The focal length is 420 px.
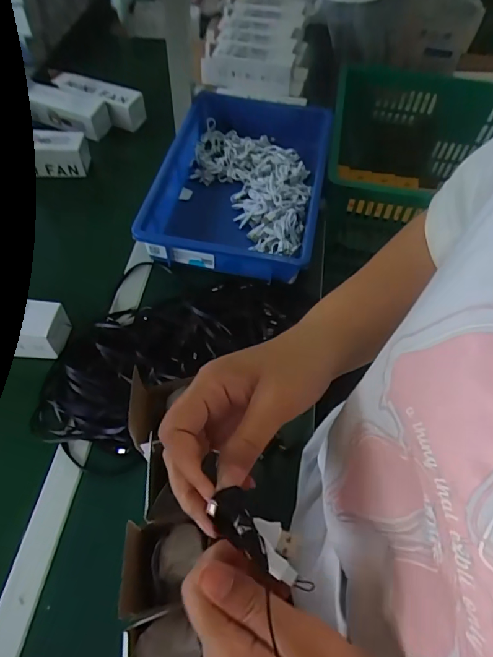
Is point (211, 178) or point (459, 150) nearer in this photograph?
point (211, 178)

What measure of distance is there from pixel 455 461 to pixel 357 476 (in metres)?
0.100

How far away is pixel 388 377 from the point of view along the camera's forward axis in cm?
21.1

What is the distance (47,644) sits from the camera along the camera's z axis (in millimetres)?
453

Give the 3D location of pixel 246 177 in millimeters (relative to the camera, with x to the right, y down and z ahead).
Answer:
(-1, -294, 829)

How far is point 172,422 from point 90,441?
1.265 feet

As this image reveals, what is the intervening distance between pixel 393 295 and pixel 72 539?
0.475 m

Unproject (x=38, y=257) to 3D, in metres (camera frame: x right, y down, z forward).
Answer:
(-0.538, -0.185, 1.100)

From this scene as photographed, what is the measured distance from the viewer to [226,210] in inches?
31.92

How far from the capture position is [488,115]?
1.109 meters

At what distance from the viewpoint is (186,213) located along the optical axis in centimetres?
80.1

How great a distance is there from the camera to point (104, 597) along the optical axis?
0.497m

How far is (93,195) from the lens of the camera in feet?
3.771

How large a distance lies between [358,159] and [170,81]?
2.019 ft

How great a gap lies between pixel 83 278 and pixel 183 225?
0.508 metres

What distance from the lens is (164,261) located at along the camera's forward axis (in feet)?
2.394

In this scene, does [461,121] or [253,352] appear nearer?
[253,352]

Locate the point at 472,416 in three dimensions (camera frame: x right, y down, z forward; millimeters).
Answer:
(89, 34, 167)

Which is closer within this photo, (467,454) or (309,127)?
(467,454)

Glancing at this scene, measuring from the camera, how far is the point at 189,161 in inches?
33.80

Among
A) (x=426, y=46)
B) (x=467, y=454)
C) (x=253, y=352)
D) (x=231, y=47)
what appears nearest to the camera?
(x=467, y=454)

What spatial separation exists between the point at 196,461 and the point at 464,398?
5.44 inches

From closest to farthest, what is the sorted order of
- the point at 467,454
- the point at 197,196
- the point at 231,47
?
the point at 467,454
the point at 197,196
the point at 231,47
